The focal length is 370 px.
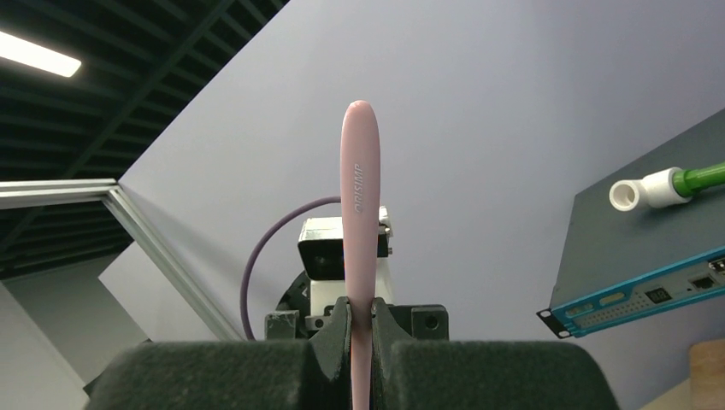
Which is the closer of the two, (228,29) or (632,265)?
(632,265)

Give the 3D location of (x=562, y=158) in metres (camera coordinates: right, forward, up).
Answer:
(0.321, 0.614, 0.085)

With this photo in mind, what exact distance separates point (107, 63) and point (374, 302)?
2457 millimetres

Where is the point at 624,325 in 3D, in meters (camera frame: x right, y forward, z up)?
(0.433, 0.622, -0.197)

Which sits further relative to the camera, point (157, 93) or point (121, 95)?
point (157, 93)

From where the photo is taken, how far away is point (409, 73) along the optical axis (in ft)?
2.100

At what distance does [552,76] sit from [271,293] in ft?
2.077

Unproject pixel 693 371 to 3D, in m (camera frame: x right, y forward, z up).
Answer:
(0.503, 0.569, -0.250)

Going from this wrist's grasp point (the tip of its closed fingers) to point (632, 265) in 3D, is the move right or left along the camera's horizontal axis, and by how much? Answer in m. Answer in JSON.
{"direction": "right", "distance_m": 0.263}

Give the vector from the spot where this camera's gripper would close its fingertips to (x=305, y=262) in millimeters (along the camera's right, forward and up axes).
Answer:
(-42, 115, -1)

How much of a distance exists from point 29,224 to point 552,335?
124.28 inches

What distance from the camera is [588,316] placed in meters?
0.389

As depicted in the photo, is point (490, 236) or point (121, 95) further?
point (121, 95)

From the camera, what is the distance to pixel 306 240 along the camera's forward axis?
0.249 m

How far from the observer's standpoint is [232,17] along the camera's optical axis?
2311mm

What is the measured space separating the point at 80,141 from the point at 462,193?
99.67 inches

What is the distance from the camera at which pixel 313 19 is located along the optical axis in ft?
2.152

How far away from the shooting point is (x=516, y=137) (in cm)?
62.3

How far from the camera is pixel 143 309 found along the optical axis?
97.4 centimetres

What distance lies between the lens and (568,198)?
2.032ft

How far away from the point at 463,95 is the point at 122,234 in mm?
3576

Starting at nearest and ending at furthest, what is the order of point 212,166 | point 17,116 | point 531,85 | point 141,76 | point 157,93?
point 531,85, point 212,166, point 17,116, point 141,76, point 157,93

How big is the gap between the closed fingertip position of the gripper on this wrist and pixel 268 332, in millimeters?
120

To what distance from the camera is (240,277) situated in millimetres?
732

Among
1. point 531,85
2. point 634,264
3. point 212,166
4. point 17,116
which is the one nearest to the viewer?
point 634,264

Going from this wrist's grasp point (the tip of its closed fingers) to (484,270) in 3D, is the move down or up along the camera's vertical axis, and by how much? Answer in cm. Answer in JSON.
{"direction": "down", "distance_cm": 7.1}

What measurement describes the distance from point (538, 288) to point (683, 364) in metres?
0.260
